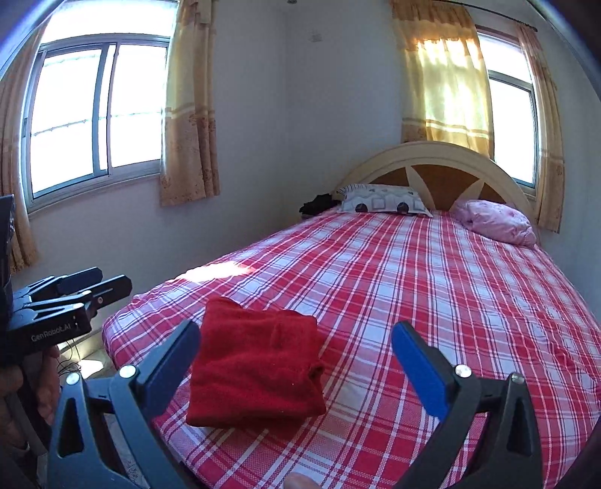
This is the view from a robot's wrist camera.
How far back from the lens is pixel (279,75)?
It's roughly 169.4 cm from the lens.
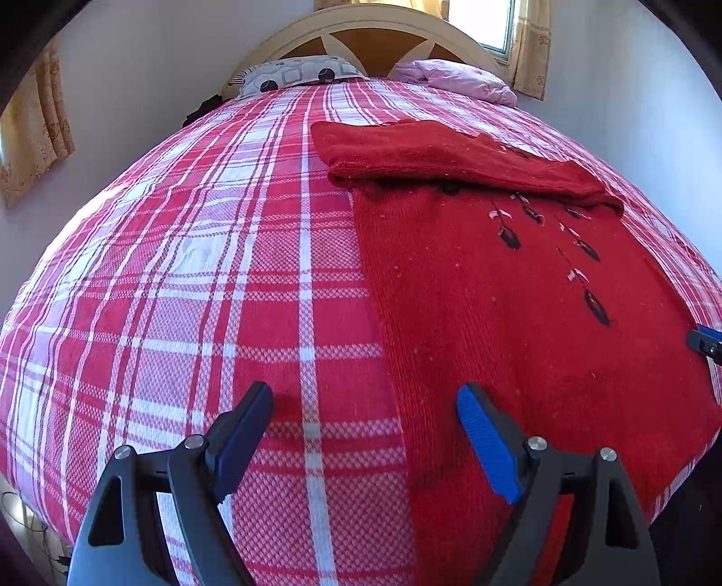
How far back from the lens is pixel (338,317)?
It's roughly 14.9 cm from the lens.
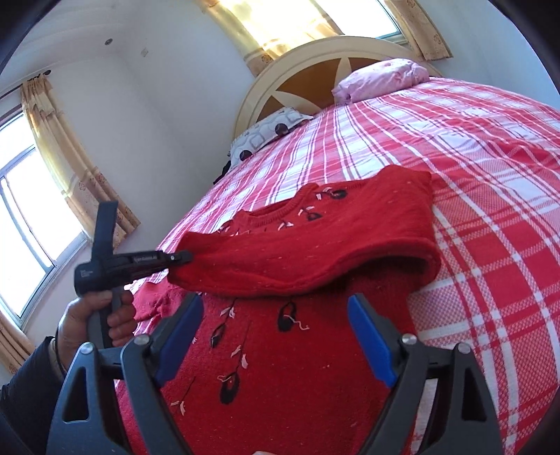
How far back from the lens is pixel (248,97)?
It's roughly 148.3 cm from the lens.
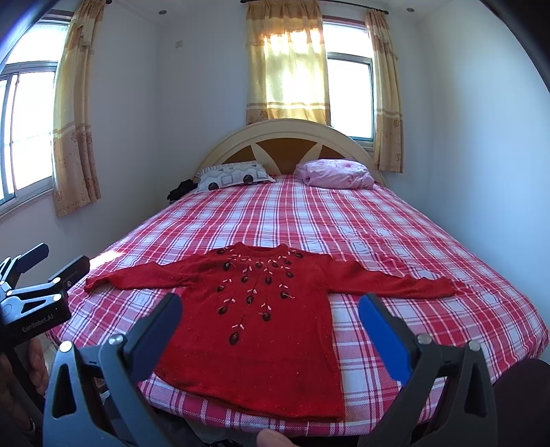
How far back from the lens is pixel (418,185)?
It's roughly 186.2 cm from the lens.
